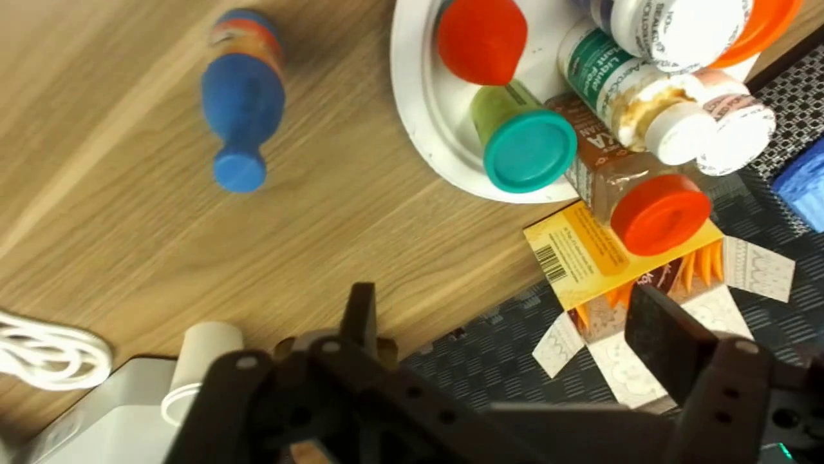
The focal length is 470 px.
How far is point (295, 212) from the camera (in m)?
0.322
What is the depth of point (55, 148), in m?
0.258
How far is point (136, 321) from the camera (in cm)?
36.9
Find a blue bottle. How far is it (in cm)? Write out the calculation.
Position in the image: (241, 82)
Endpoints: (202, 101), (284, 101)
Apparent span = 284 - 202 = 82 px
Real span ≈ 3.1 cm
Depth = focal length * real span / apparent span = 470 * 3.1 / 82 = 17.8 cm
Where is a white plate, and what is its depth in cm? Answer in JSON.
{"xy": [433, 95], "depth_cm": 26.9}
